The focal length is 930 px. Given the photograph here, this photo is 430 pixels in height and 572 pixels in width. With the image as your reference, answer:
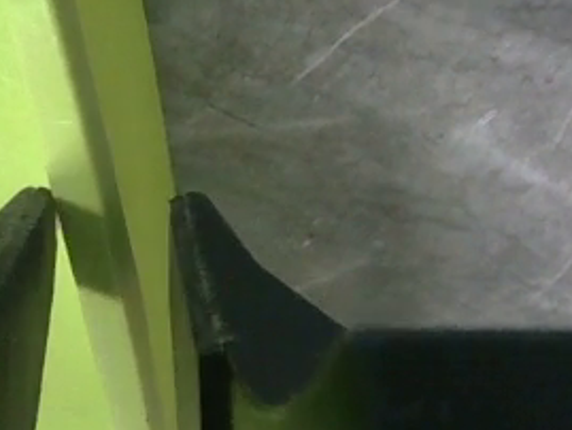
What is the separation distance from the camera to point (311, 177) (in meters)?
0.227

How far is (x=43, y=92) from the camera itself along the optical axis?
12.7 cm

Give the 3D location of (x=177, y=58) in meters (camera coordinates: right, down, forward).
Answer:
(-0.026, -0.037, 0.215)

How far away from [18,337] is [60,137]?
3.6 centimetres

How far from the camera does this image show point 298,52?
0.678ft

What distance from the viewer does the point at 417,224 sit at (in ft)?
0.747

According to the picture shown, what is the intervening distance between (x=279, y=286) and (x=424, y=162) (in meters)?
0.119

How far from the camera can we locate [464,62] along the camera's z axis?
19.9 centimetres

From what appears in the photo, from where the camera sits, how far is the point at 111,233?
5.52 inches

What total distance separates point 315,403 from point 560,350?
11 millimetres

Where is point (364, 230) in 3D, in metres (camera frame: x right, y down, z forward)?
(0.018, 0.003, 0.233)

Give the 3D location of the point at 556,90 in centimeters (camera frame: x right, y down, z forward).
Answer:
(5.5, -2.6, 19.8)

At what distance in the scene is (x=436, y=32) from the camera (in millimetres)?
196

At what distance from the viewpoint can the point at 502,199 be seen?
8.55 inches

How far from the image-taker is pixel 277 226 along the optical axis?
240 mm
